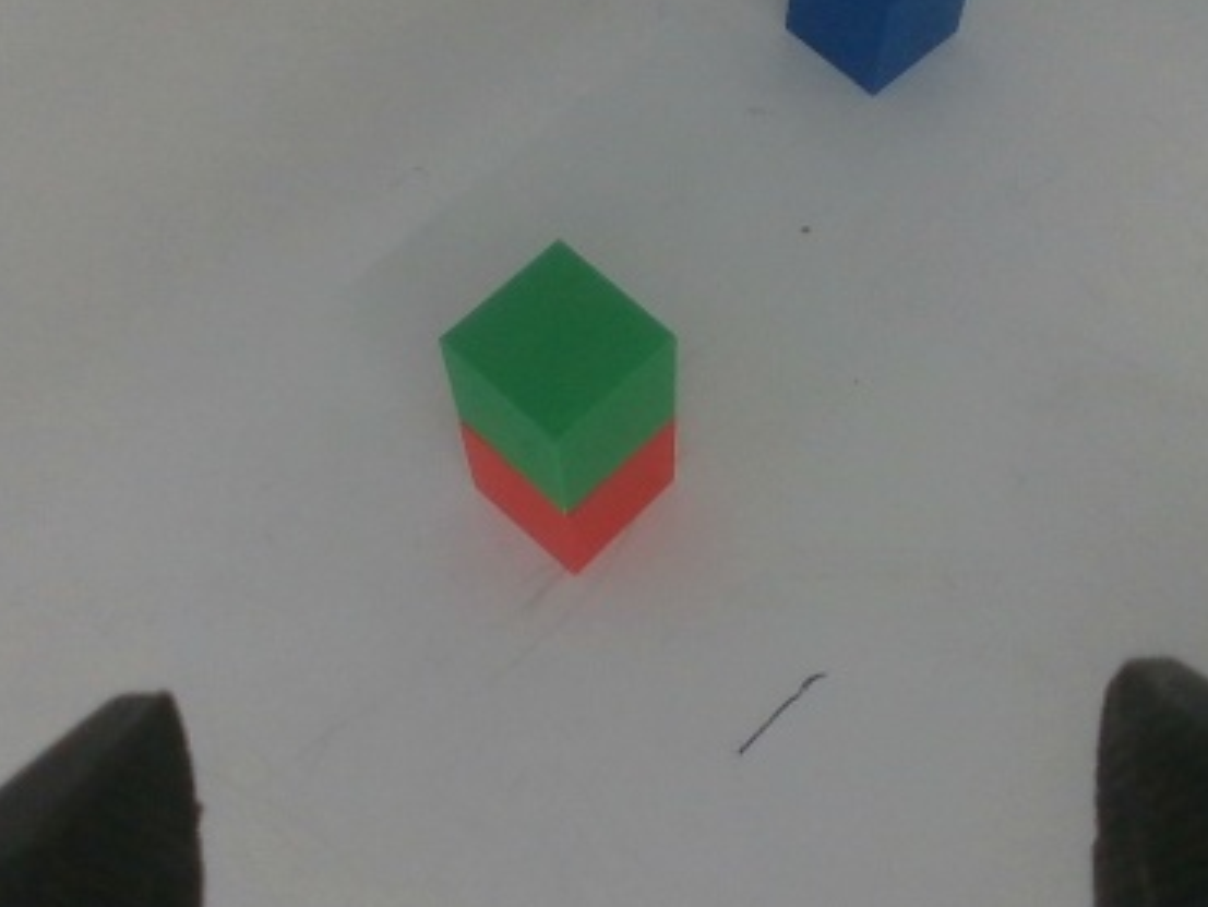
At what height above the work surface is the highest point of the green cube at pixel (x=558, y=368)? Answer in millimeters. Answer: 112 mm
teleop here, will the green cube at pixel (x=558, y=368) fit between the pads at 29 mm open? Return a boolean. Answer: False
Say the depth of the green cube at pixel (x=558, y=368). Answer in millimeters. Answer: 425 mm
